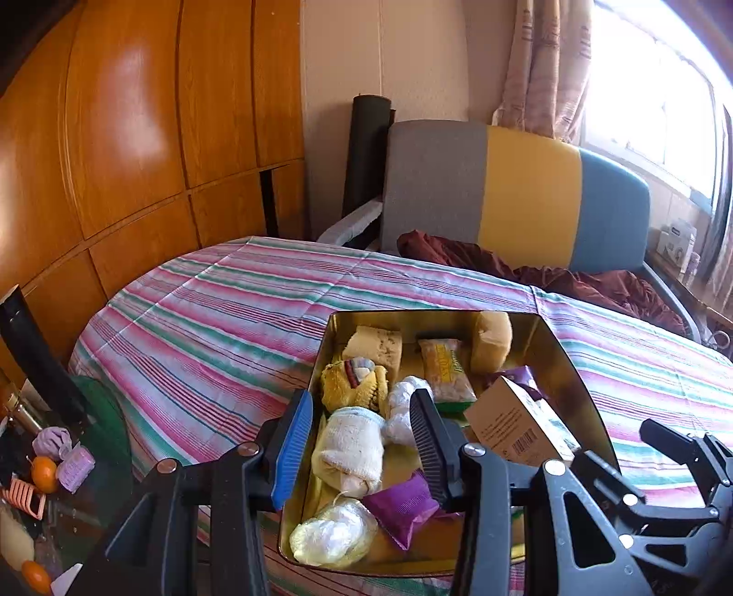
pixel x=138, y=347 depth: 364 millimetres.
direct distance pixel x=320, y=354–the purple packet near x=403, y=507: 167 millimetres.
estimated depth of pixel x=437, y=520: 183 millimetres.
